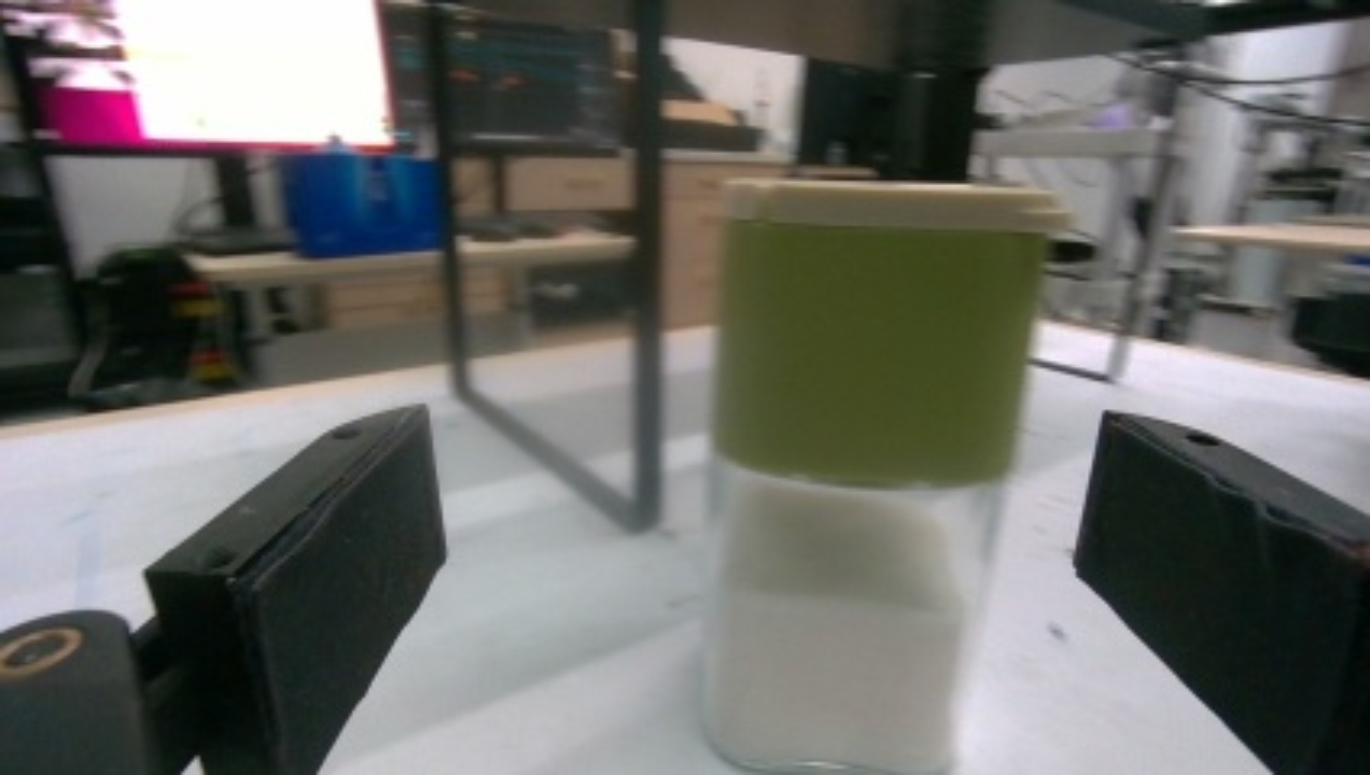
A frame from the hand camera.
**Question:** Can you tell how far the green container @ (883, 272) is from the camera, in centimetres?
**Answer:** 11.9 cm.

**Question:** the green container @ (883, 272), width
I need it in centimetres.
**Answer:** 5.5 cm.

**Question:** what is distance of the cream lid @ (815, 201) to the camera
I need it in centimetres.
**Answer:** 11.7 cm.

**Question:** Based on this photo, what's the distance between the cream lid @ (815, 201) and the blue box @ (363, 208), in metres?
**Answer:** 1.211 m.

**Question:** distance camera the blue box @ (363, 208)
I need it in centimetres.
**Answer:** 115.8 cm.

